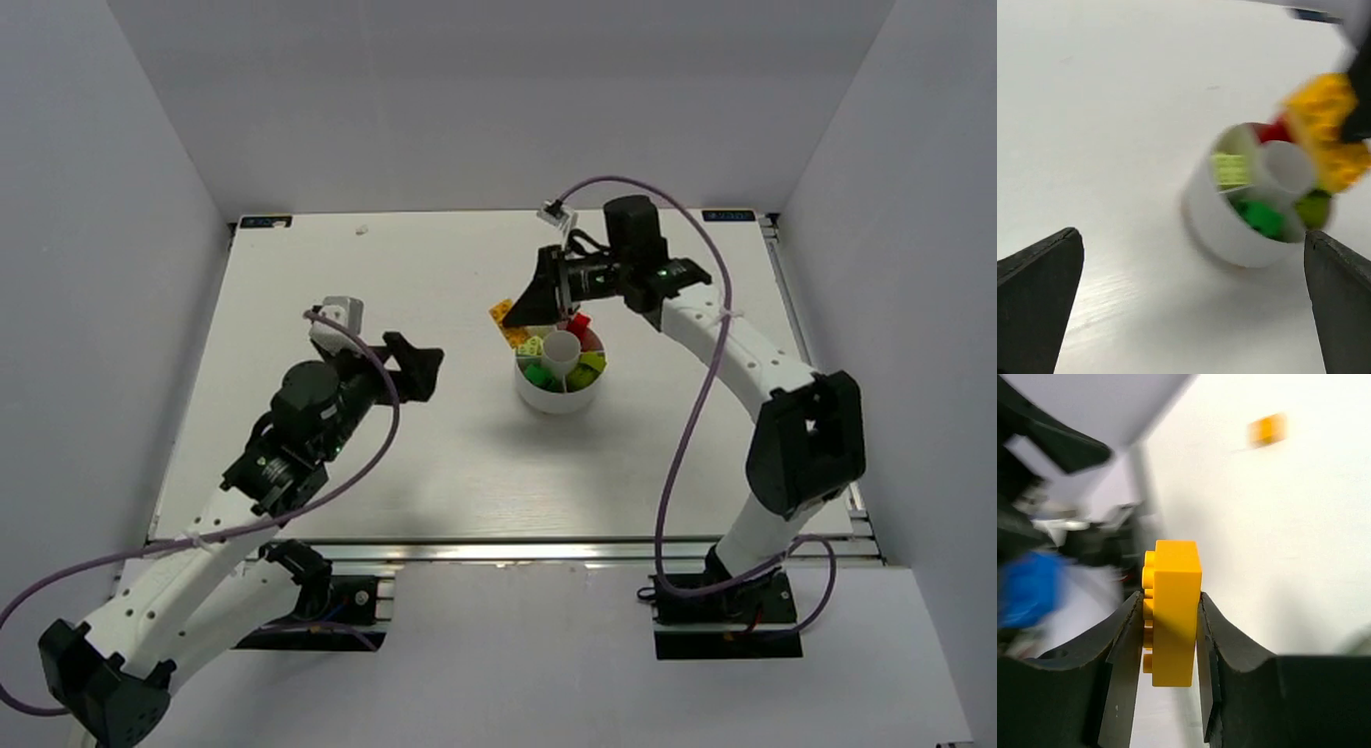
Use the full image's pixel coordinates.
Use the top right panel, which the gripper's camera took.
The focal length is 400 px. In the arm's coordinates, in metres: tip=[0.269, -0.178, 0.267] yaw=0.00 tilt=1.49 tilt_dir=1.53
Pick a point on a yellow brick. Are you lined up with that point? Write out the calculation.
Yellow brick: at (1323, 108)
Spot straight below the gripper: (1078, 362)
Offset right in the image ≈ 0.076 m
Offset up in the image ≈ 0.098 m
Image right, in the arm's axes = (cos(yaw), sin(yaw)) = (cos(0.00), sin(0.00)) = (1.000, 0.000)
Image up, in the arm's axes = (-sin(yaw), cos(yaw)) = (0.000, 1.000)
Move = offset right × image right + offset up × image up = 0.076 × (1.000, 0.000) + 0.098 × (0.000, 1.000) = (0.076, 0.098) m
New position = tip + move = (0.269, -0.178) + (0.076, 0.098) = (0.345, -0.080) m
Distance to move = √(0.076² + 0.098²) = 0.124 m
Lined up (within 0.02 m)? 0.124 ≥ 0.02, so no
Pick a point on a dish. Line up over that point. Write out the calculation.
Dish: at (1219, 220)
Spot straight below the gripper: (1078, 362)
Offset right in the image ≈ 0.105 m
Offset up in the image ≈ 0.134 m
Image right, in the arm's axes = (cos(yaw), sin(yaw)) = (cos(0.00), sin(0.00)) = (1.000, 0.000)
Image up, in the arm's axes = (-sin(yaw), cos(yaw)) = (0.000, 1.000)
Move = offset right × image right + offset up × image up = 0.105 × (1.000, 0.000) + 0.134 × (0.000, 1.000) = (0.105, 0.134) m
New position = tip + move = (0.269, -0.178) + (0.105, 0.134) = (0.374, -0.044) m
Distance to move = √(0.105² + 0.134²) = 0.170 m
Lined up already (within 0.02 m)? 0.170 ≥ 0.02, so no
